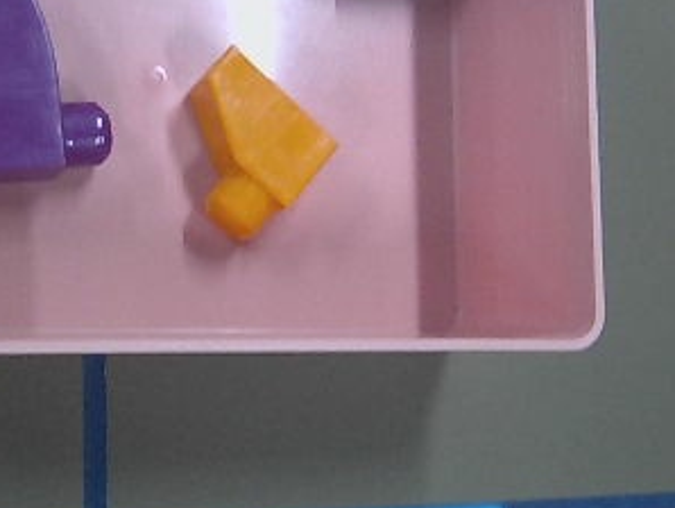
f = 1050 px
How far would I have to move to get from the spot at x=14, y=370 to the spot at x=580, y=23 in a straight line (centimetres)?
27.4

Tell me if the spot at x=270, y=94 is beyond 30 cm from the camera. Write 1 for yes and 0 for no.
1

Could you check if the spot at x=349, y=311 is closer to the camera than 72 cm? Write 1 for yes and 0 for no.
1

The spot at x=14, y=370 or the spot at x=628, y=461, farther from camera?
spot at x=628, y=461

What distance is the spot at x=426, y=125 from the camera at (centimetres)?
51.8

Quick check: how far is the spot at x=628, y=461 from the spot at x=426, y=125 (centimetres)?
20.0

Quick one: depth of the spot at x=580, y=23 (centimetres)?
43.9

